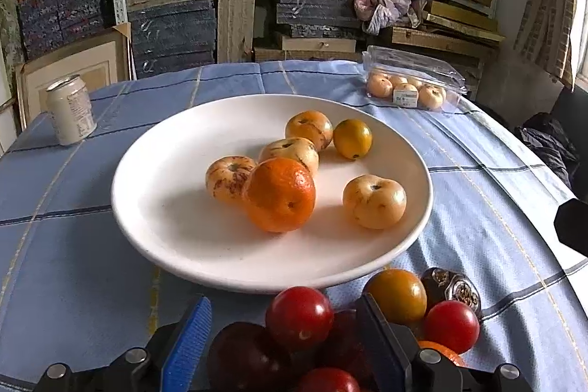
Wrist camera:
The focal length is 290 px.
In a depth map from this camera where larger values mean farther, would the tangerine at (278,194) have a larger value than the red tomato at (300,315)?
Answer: Yes.
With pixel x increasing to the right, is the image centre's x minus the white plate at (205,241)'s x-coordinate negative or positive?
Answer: Positive.
